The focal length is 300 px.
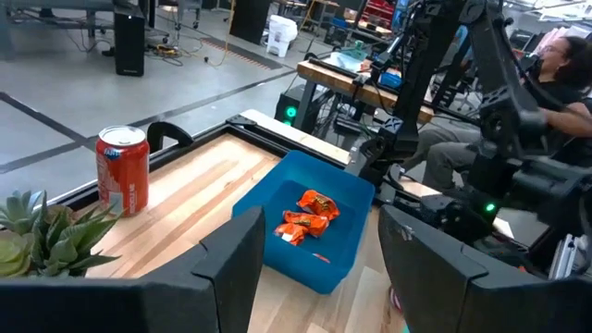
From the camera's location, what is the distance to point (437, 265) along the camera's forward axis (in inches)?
2.77

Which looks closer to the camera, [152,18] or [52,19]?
[52,19]

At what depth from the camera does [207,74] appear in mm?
3718

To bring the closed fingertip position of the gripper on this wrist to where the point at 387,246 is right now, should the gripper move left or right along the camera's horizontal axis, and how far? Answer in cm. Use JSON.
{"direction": "right", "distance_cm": 1.9}

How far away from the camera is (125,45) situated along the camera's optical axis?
290.7 centimetres

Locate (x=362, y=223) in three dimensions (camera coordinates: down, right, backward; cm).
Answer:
(9.2, 10.8, -50.5)

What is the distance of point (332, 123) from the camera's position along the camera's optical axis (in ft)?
9.287

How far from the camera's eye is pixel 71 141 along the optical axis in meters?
1.919

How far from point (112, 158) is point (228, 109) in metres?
2.750

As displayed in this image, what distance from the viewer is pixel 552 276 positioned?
542 millimetres

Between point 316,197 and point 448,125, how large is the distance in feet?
4.811

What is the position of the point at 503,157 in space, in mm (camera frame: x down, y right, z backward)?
(-16, 285, -412)

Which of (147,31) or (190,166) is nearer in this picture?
(190,166)

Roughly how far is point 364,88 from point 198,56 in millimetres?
3310

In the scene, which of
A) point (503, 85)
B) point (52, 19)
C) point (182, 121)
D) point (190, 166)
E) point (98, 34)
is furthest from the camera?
point (98, 34)

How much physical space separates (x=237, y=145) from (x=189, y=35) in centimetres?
501.3

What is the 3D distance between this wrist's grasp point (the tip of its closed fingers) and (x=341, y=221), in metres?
0.480

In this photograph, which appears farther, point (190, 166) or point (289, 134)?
point (289, 134)

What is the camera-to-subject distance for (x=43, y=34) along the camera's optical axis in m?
3.312

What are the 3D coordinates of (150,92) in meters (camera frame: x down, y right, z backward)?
(-0.746, -1.428, -2.885)

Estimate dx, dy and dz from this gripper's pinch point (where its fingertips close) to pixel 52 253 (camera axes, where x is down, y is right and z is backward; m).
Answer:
(0.059, -0.236, -0.163)

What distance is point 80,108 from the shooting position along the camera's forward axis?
7.501ft

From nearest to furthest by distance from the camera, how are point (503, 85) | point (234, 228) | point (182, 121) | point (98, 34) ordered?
point (234, 228) → point (503, 85) → point (182, 121) → point (98, 34)

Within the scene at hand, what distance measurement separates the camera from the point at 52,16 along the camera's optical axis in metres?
3.180

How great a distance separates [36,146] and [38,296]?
234.8 cm

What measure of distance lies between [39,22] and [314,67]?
3.156 m

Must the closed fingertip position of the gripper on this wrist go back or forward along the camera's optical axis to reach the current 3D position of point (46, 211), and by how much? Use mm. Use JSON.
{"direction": "forward", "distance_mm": 186}
